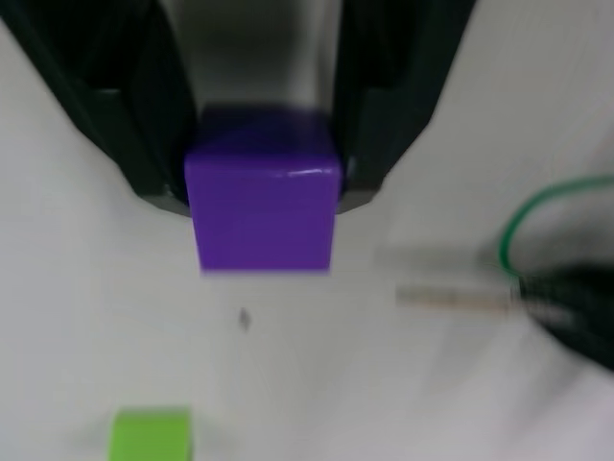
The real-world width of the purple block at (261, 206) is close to 1.2 in.
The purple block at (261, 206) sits 3.0 in from the camera.
